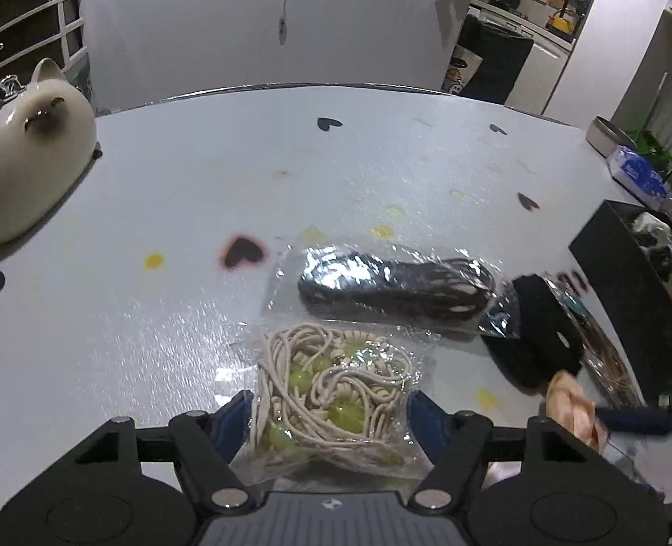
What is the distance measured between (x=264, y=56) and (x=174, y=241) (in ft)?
2.92

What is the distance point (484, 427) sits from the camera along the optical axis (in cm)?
8.4

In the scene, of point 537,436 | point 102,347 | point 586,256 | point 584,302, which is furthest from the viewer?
point 586,256

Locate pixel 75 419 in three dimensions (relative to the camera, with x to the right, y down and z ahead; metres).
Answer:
(-0.145, 0.075, 0.137)

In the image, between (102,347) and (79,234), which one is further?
(79,234)

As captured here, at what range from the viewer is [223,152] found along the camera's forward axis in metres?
0.29

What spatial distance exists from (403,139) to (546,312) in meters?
0.24

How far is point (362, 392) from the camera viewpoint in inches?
5.27

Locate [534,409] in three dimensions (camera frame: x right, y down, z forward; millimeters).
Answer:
(130, 84, 182)

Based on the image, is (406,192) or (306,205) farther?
(406,192)

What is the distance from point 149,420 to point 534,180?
1.457 ft

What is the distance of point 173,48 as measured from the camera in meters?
0.73

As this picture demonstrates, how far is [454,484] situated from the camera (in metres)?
0.06

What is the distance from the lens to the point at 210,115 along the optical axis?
33.4cm

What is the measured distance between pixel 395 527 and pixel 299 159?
0.958ft

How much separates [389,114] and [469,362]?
314 millimetres

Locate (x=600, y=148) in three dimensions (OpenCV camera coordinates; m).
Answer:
(0.535, -0.277, 0.515)

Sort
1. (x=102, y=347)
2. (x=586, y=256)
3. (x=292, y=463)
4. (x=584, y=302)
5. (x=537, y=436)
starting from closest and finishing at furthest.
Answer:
(x=537, y=436)
(x=292, y=463)
(x=102, y=347)
(x=584, y=302)
(x=586, y=256)

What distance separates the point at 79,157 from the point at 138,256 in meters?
0.15

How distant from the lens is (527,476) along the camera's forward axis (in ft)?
0.18

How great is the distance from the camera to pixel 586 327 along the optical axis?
21.7 centimetres

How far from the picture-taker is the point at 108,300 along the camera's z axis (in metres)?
0.18
